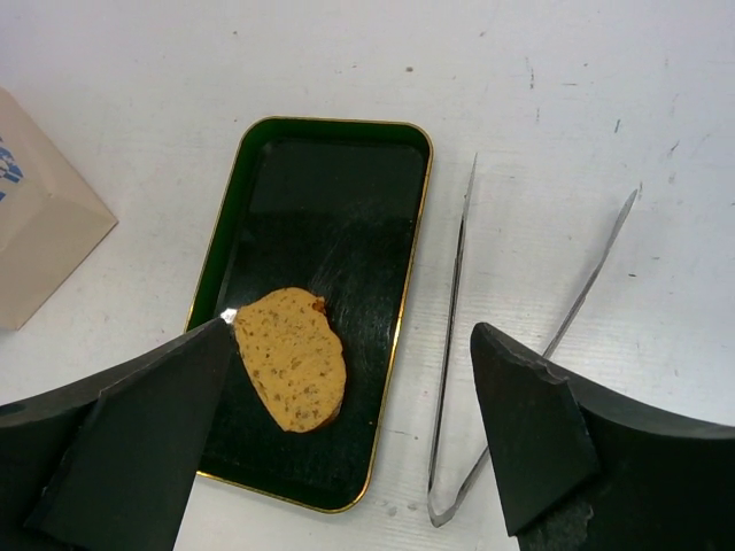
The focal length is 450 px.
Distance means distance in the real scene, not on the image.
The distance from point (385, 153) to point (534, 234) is 14.8 cm.
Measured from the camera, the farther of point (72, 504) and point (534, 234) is point (534, 234).
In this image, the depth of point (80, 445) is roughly 7.3 cm.
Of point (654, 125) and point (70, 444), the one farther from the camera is point (654, 125).
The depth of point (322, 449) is 35.0 cm.
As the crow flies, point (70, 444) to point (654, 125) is 42.5 cm.
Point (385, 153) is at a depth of 40.3 cm.
